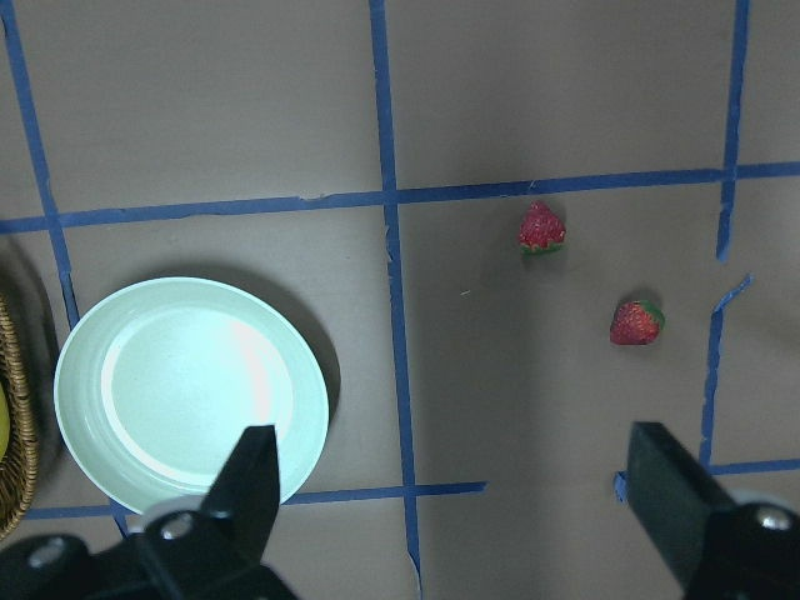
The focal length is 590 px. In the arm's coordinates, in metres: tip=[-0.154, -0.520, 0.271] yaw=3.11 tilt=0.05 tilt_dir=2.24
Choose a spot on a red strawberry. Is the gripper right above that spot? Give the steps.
Red strawberry: at (638, 324)
Going straight down, the gripper lands at: (422, 262)
Offset right in the picture: about 0.148 m
Offset up in the picture: about -0.043 m
Picture right, in the arm's axes = (cos(yaw), sin(yaw)) = (cos(3.11), sin(3.11)) = (-1.000, 0.032)
Picture up, in the arm's axes = (-sin(yaw), cos(yaw)) = (-0.032, -1.000)
Move = offset right * picture right + offset up * picture up = 0.148 * (-1.000, 0.032) + (-0.043) * (-0.032, -1.000) = (-0.147, 0.048) m
New position = tip + move = (-0.154, -0.520) + (-0.147, 0.048) = (-0.301, -0.472) m
Distance to move = sqrt((-0.147)^2 + 0.048^2) = 0.155 m
Lined up (within 0.02 m)? 0.155 >= 0.02, so no
